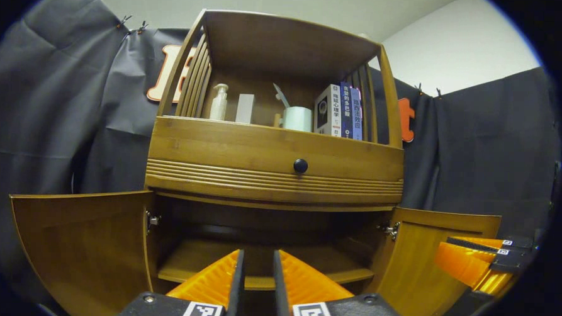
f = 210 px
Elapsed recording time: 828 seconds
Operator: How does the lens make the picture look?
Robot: Wide-angle, with fisheye distortion and dark corners
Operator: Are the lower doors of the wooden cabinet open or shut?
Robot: Both lower doors are open.
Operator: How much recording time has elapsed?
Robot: The elapsed recording time is 828 seconds.
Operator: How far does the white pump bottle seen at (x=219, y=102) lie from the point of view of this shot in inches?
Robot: 22.7 in.
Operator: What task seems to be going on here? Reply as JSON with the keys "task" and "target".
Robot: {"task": "opening or closing the cabinet doors", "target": "wooden cabinet"}
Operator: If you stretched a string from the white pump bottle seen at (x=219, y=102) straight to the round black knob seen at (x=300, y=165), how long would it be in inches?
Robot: 15.1 in.
